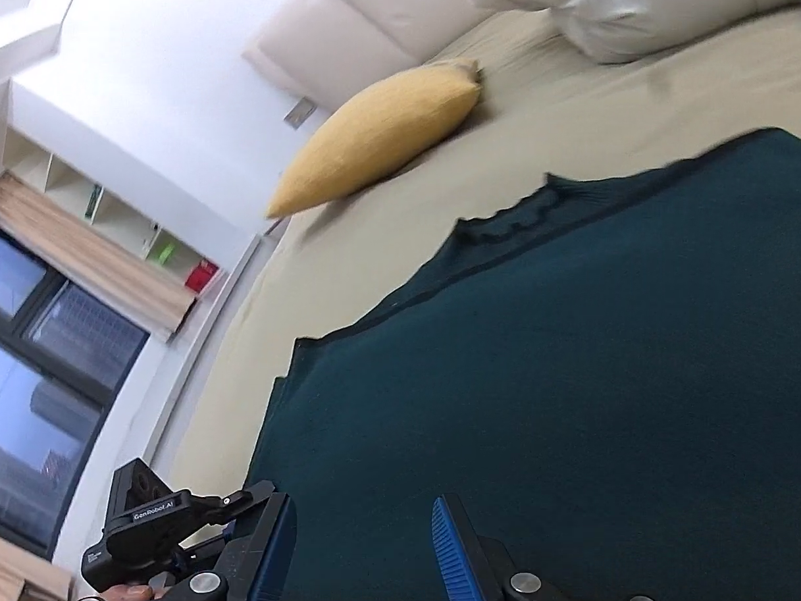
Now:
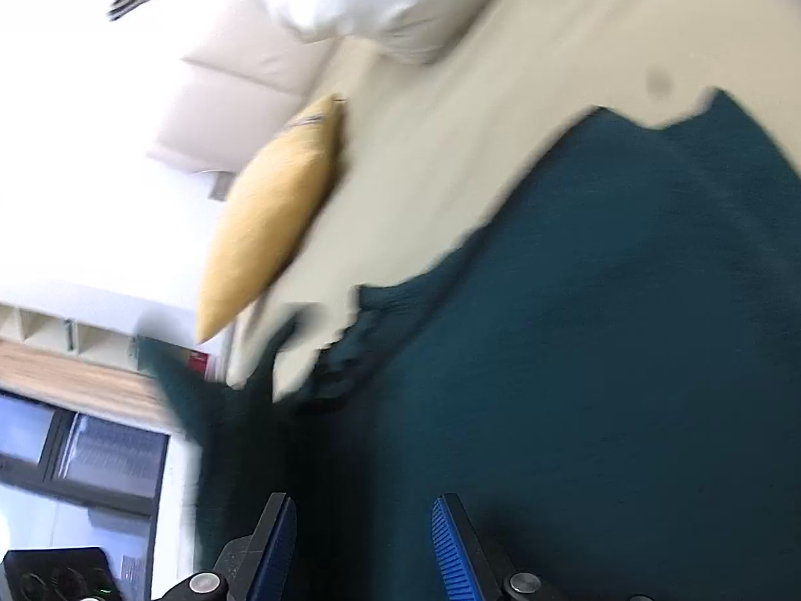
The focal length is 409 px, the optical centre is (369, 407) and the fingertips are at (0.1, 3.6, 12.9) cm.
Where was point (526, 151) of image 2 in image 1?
[713, 139]
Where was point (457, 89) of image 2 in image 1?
[642, 85]
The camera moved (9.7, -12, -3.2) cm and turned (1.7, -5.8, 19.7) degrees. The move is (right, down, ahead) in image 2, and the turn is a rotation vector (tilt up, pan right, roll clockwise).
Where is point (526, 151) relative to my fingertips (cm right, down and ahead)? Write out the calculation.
Match in image 1: (713, 139)
Lens distortion: too large to triangulate
Depth ~ 14.1 cm
Right of the camera ~ 6.8 cm
Down from the camera ~ -11.0 cm
From the fingertips = (right, down, depth) - fingertips = (6.8, -11.0, 14.1) - (0.1, 3.6, 12.9) = (6.7, -14.6, 1.2) cm
Between the fingers? no
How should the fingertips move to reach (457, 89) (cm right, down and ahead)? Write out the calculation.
Match in image 1: (642, 85)
Lens distortion: too large to triangulate
Depth ~ 20.6 cm
Right of the camera ~ 5.8 cm
Down from the camera ~ -21.2 cm
From the fingertips = (right, down, depth) - fingertips = (5.8, -21.2, 20.6) - (0.1, 3.6, 12.9) = (5.7, -24.8, 7.7) cm
Between the fingers? no
